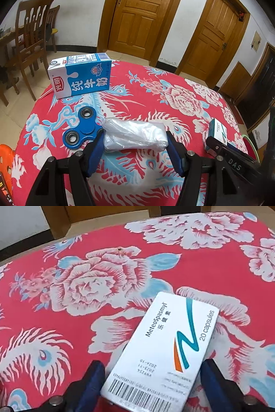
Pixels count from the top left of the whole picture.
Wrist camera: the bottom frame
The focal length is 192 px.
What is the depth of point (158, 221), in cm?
26.5
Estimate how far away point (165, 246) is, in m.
0.221
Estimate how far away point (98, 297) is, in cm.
18.2
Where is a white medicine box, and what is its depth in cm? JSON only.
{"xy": [167, 360], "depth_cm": 11.5}
